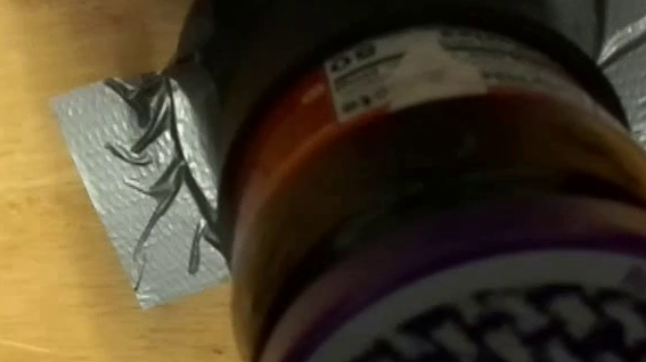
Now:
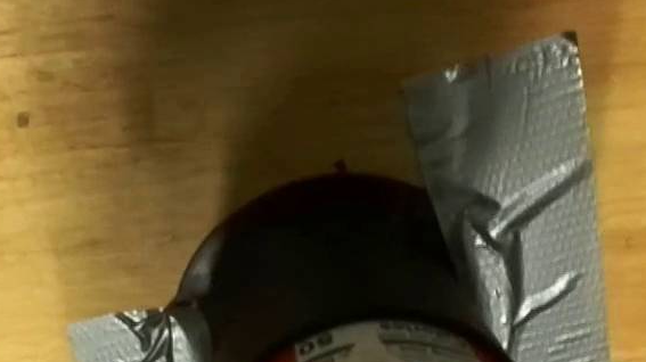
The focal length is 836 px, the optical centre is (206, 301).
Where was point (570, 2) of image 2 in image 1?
out of view
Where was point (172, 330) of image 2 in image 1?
[174, 96]
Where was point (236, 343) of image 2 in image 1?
[243, 80]
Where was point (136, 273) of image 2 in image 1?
[125, 26]
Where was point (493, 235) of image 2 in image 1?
out of view
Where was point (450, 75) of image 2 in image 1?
out of view
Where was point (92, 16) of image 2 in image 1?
out of view
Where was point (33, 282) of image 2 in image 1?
[4, 44]
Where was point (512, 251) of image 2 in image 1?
out of view
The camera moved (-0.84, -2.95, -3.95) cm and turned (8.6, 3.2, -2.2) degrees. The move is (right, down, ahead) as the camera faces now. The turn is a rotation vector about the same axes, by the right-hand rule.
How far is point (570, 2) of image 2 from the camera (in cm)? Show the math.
In image 1: out of view, so can't triangulate
Depth ≈ 22.0 cm
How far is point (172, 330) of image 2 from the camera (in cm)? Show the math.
In image 1: (174, 96)
Lens distortion: small
Without the rotation = (174, 96) rotated by (-8.6, -3.2, 2.2) degrees = (134, 223)
Parallax in y = 223 - 330 = -107 px
Pixels from centre = 223 - 301 = -78 px
Depth = (focal length × move down - pixels from centre × move ahead) / parallax = (836 × (-2.95) - (-78) × (-3.95)) / (-107) = (-2466.2 - 308.1) / (-107) = -2774.3 / (-107) = 25.9 cm
